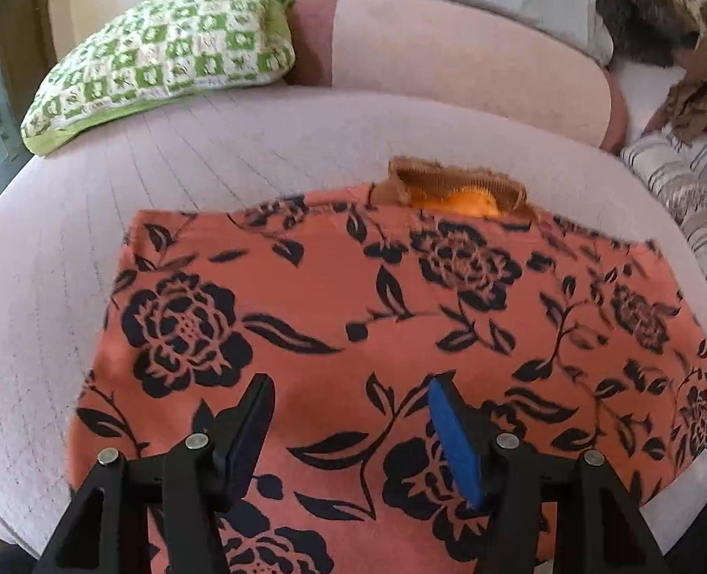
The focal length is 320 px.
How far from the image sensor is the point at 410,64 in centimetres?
46.1

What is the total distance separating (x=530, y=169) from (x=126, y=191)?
592 mm

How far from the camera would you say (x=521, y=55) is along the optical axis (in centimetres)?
44.1

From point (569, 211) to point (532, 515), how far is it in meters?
0.448

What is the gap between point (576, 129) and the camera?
49.1 centimetres

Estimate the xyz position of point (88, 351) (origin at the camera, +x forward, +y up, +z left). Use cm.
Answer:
(19.3, -5.2, 22.3)

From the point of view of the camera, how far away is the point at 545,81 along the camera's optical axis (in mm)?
454

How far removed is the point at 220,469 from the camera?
2.63 inches

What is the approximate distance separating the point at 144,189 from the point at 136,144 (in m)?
0.168

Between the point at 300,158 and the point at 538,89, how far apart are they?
50.5 cm

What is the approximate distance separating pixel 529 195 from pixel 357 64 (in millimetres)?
372

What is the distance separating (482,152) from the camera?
0.438 meters

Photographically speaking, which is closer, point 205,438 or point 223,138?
point 205,438

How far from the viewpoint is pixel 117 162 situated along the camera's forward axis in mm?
365

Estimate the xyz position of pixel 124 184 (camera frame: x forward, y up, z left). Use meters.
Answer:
(0.331, 0.144, 0.311)

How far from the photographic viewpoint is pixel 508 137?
500 mm

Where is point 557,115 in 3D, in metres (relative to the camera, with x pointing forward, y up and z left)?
(0.482, 0.359, -0.423)

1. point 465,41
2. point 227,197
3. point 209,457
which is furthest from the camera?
point 465,41

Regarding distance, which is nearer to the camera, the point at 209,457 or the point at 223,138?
the point at 209,457

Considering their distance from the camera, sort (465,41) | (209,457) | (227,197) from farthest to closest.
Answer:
1. (465,41)
2. (227,197)
3. (209,457)

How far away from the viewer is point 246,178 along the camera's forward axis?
34.3 cm

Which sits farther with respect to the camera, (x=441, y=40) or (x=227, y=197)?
(x=441, y=40)

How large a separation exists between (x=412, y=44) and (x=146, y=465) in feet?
2.117
